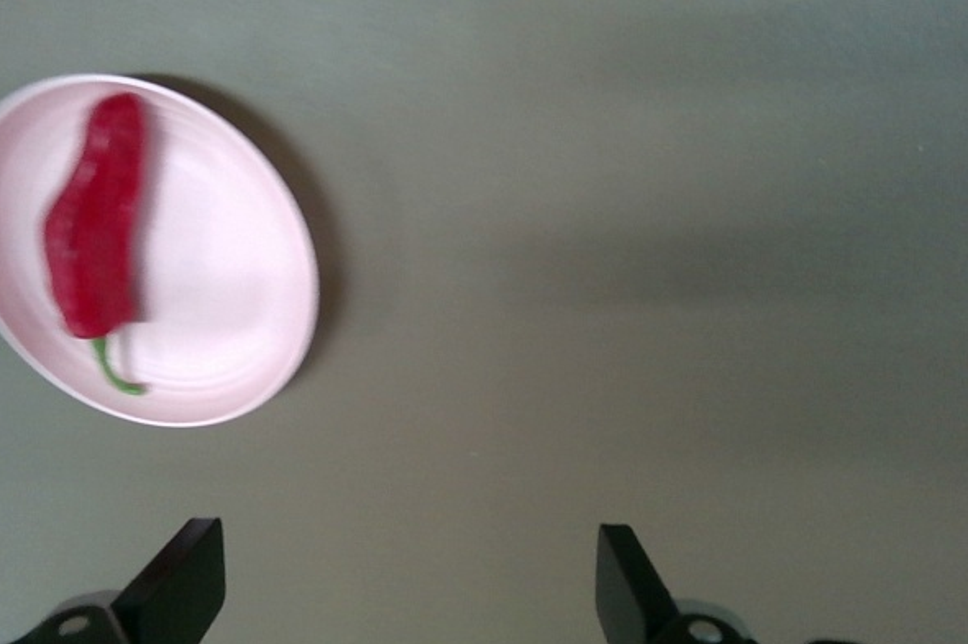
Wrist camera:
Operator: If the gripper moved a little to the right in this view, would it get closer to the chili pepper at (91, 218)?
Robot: no
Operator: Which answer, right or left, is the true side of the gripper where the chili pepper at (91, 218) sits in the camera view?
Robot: left
